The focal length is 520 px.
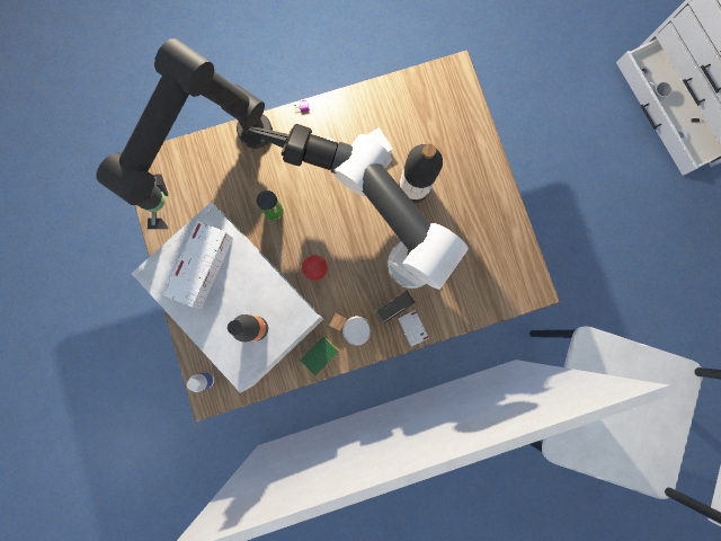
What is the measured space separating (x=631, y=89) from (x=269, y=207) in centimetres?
176.3

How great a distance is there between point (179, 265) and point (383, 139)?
2.155 ft

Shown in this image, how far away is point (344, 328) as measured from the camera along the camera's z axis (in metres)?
1.335

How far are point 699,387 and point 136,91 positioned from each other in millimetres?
2366

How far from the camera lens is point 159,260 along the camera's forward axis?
1.290m

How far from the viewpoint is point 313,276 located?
1.406 metres

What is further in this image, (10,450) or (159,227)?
(10,450)

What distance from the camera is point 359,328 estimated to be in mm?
1335

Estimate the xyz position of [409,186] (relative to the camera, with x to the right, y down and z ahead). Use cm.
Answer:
(12.7, -21.8, 135.5)

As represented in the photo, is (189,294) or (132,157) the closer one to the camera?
(132,157)

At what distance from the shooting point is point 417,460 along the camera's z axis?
112.2 cm

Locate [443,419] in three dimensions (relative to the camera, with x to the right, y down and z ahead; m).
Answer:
(0.227, 0.410, 1.434)

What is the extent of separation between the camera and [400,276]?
4.684 ft

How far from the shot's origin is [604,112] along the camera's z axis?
222.2 cm

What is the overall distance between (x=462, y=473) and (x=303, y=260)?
3.760ft

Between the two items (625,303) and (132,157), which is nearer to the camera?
(132,157)

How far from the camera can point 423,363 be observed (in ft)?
6.849
